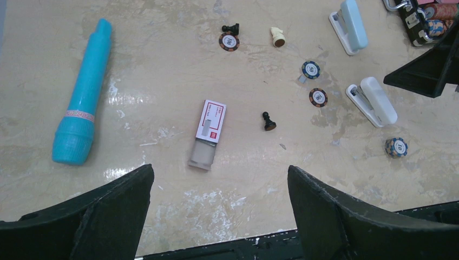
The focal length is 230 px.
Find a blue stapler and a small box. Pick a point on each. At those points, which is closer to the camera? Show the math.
Blue stapler: pixel (346, 21), depth ≈ 47.7 cm
Small box: pixel (212, 116), depth ≈ 38.2 cm
Depths: 38.2 < 47.7
Closer to the camera: small box
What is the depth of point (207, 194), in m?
0.366
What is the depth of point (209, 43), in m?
0.431
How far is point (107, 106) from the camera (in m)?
0.362
